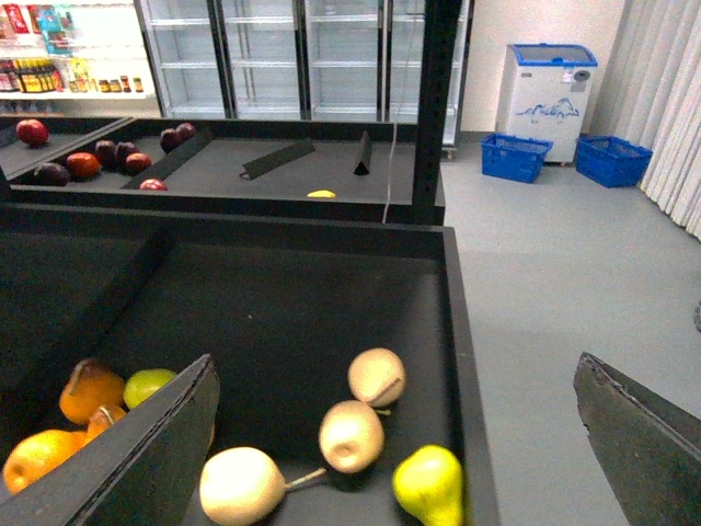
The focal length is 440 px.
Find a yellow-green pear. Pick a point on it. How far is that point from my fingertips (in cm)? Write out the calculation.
Where the fingertips would meet: at (385, 366), depth: about 10.0 cm
Yellow-green pear: at (429, 482), depth: about 43.5 cm
Ahead = object depth - fingertip depth = 43.5 - 10.0 = 33.5 cm
Right of the fingertips: about 7.1 cm
Down from the fingertips: about 19.3 cm
Straight-line distance = sqrt(ahead^2 + right^2 + down^2) = sqrt(33.5^2 + 7.1^2 + 19.3^2) = 39.3 cm
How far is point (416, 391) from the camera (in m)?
0.618
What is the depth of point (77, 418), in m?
0.555
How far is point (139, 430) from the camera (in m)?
0.074
